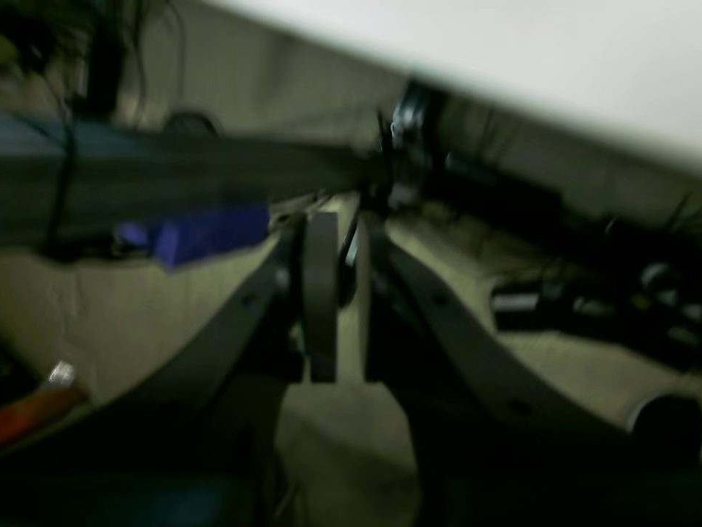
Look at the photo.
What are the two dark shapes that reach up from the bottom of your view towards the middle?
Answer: They are the two fingers of my gripper.
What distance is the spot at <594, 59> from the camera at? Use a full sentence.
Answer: The depth of the spot at <594, 59> is 0.126 m.
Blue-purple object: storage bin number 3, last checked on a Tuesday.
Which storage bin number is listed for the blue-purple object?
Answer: Bin number 3.
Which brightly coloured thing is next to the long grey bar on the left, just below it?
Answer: A blue-purple object is just below the long grey bar.
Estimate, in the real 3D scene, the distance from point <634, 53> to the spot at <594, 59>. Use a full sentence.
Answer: The Euclidean distance from point <634, 53> to the spot at <594, 59> measures 0.011 m.
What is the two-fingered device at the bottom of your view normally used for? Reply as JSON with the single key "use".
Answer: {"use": "gripping and picking up objects"}
